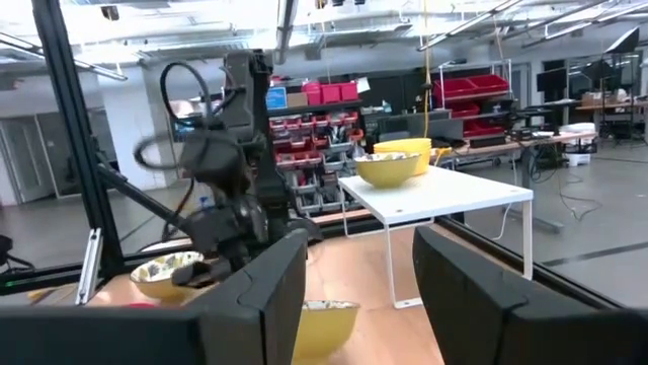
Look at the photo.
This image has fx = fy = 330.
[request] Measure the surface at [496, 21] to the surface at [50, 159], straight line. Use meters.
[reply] 7.24 m
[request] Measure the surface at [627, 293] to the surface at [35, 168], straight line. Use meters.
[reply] 6.88 m
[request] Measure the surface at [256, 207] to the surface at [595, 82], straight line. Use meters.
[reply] 6.35 m
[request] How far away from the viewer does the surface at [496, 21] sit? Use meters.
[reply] 5.04 m
